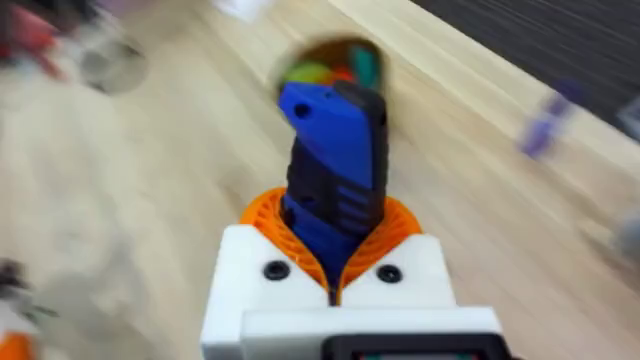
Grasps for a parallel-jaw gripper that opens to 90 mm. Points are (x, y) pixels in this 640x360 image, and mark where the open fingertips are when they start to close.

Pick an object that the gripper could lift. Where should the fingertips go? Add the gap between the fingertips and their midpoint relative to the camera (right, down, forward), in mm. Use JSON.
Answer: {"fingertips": [[531, 109], [572, 125]], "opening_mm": 41, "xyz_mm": [238, -60, 384]}

